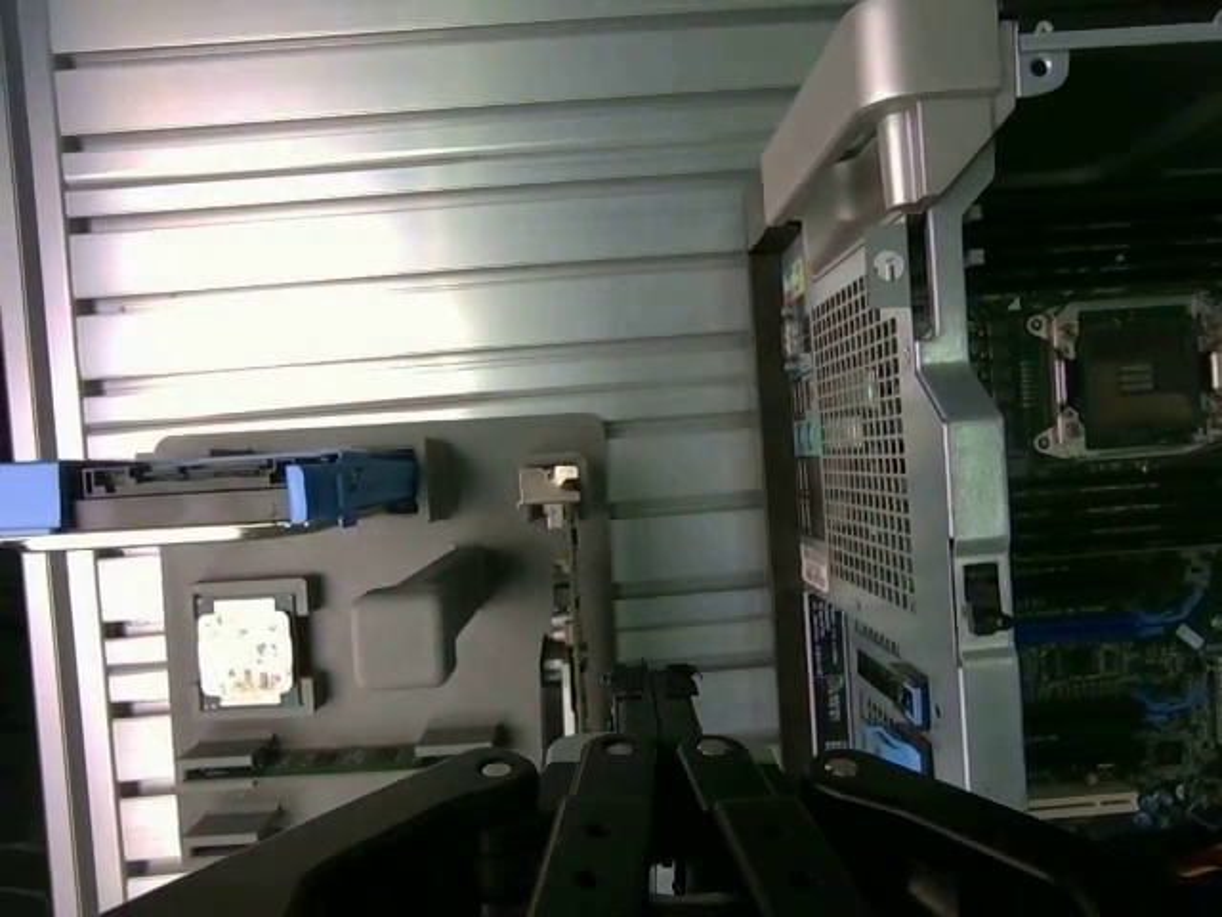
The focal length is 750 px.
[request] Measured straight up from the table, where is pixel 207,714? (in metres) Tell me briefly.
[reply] Measured up from the table, pixel 207,714 is at 0.021 m.
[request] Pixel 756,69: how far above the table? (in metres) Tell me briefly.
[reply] Pixel 756,69 is 0.000 m above the table.
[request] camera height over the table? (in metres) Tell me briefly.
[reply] The camera is 0.368 m above the table.
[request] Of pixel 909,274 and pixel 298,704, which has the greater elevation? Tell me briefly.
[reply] Of pixel 909,274 and pixel 298,704, pixel 909,274 is higher.
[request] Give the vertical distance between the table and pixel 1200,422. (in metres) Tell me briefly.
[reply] Pixel 1200,422 is 0.016 m above the table.
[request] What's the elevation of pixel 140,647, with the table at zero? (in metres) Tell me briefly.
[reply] Relative to the table, the height of pixel 140,647 is 0.000 m.
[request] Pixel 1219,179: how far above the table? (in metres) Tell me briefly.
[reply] Pixel 1219,179 is 0.018 m above the table.
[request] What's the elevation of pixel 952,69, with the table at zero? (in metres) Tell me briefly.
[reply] Pixel 952,69 is 0.165 m above the table.
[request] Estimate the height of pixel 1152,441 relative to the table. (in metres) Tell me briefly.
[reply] Measured up from the table, pixel 1152,441 is at 0.015 m.
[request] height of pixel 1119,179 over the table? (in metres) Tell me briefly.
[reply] Pixel 1119,179 is 0.020 m above the table.
